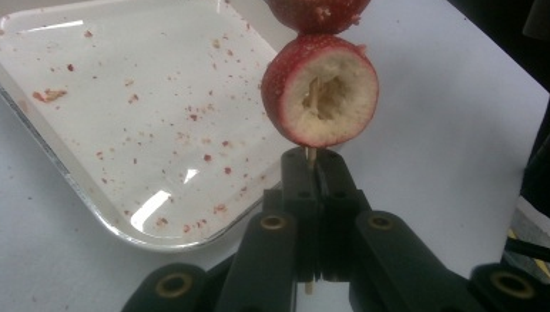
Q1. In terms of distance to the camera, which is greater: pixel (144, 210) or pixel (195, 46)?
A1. Pixel (195, 46)

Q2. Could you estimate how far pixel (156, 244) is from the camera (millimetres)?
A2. 116 millimetres

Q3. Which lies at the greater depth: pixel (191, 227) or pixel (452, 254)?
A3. Pixel (452, 254)

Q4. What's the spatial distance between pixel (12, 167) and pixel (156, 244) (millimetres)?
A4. 60 millimetres

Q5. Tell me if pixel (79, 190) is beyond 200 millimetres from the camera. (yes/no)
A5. No

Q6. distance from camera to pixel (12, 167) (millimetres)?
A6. 114 millimetres

